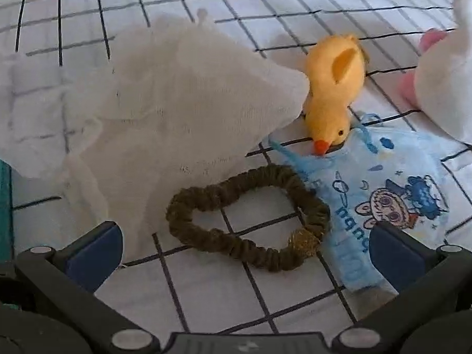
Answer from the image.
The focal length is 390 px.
How wide must the gripper open to fit around the brown scrunchie seen at (303,244)? Use centimetres. Format: JSON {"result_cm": 7.5}
Find the depth of the small orange plush toy seen at (335,66). Use centimetres. Format: JSON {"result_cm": 26.6}
the depth at the brown scrunchie seen at (303,244)? Use centimetres. Format: JSON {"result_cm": 18.4}
